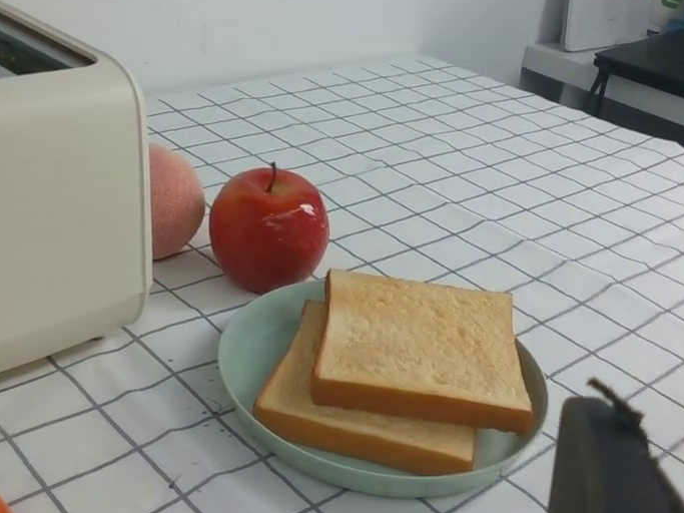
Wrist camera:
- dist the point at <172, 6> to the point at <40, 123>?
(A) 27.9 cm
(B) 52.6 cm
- B
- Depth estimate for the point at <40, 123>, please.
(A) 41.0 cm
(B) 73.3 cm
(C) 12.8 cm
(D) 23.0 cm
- A
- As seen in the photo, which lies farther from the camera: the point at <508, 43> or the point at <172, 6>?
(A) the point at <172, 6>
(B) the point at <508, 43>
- B
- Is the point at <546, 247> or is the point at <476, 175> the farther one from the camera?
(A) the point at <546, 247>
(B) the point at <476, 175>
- B
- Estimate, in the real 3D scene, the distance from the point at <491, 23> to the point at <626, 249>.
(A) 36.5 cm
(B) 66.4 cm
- B
